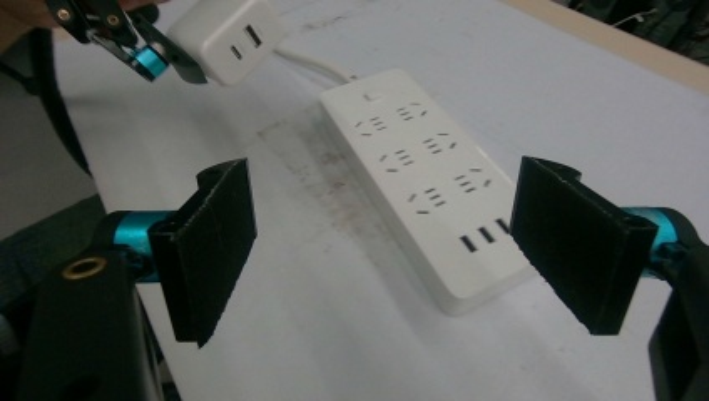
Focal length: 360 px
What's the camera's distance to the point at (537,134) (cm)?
about 31.7 centimeters
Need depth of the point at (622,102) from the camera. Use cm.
about 33.5 centimeters
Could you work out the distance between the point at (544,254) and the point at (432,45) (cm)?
about 36.4 centimeters
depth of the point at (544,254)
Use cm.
about 10.0 centimeters
